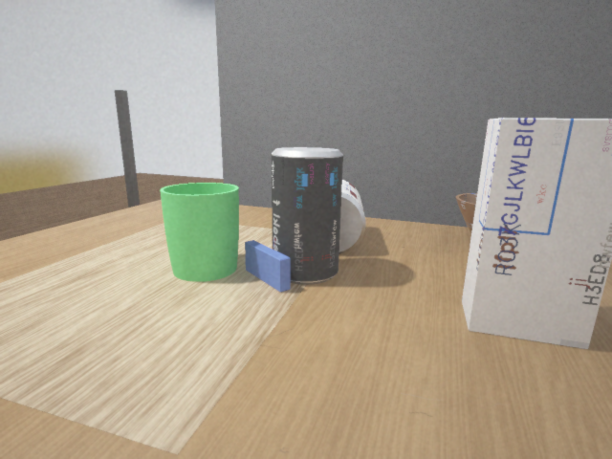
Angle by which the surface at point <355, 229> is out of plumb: 0°
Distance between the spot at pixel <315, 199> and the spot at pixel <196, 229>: 0.109 m
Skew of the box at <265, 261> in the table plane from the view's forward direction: 38°
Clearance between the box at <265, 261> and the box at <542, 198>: 0.147 m
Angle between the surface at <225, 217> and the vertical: 1°
